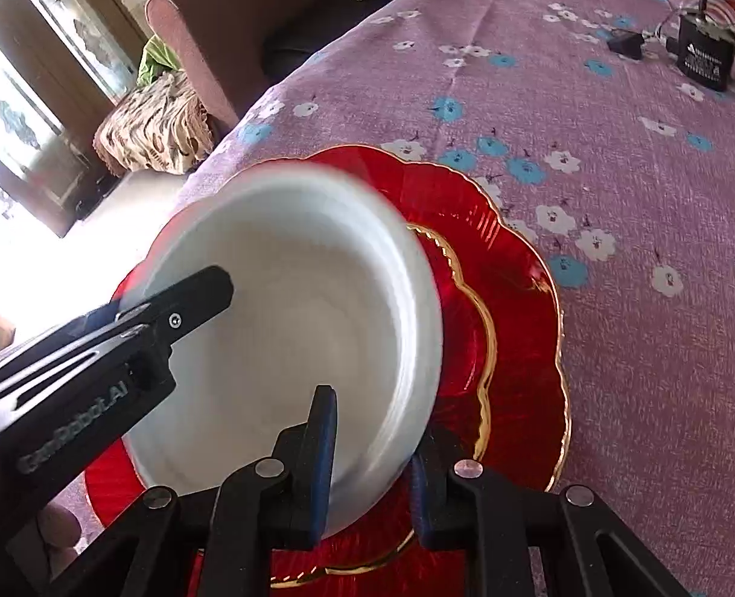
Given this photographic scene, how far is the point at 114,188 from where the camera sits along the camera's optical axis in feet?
6.976

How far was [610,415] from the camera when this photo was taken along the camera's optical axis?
0.118 metres

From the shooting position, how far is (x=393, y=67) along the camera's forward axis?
270 mm

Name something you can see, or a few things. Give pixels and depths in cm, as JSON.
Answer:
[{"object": "red plate", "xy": [519, 319], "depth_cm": 11.0}]

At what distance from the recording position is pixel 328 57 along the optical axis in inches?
12.04

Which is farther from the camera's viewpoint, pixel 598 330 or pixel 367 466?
pixel 598 330

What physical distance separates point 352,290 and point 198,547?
4.11 inches

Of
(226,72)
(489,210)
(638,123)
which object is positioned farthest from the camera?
(226,72)

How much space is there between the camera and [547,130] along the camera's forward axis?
0.638 feet

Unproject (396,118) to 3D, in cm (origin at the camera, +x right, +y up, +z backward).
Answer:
(2.0, 12.3, -23.3)

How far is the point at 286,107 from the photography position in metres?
0.265

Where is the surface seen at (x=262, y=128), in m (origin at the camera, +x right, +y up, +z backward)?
(-0.081, 0.132, -0.259)

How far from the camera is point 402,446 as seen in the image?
0.088 meters

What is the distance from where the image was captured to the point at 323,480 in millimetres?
78

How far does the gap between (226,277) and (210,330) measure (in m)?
0.028

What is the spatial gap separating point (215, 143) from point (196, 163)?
0.278m

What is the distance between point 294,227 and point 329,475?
9.9 cm
